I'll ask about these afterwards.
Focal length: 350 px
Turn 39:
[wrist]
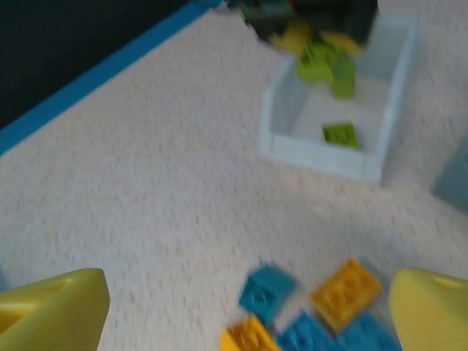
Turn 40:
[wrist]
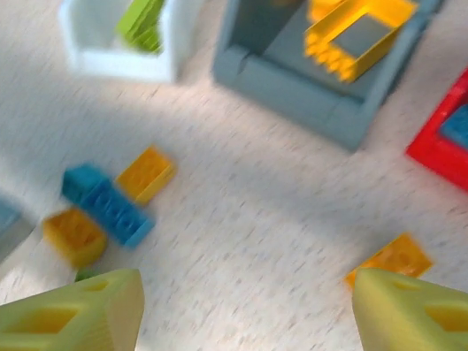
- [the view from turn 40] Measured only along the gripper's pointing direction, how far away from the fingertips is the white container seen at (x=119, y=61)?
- ~0.293 m
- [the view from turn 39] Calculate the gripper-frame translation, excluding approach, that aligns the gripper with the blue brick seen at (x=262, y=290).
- 0.014 m right, 0.143 m down
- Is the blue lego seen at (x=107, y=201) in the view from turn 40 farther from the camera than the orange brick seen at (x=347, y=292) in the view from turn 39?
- yes
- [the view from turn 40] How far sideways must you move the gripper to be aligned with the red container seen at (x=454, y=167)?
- 0.166 m right
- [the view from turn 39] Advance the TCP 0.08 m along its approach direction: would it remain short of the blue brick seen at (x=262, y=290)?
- yes
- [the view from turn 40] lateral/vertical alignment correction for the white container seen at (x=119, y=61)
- 0.130 m left, 0.004 m up
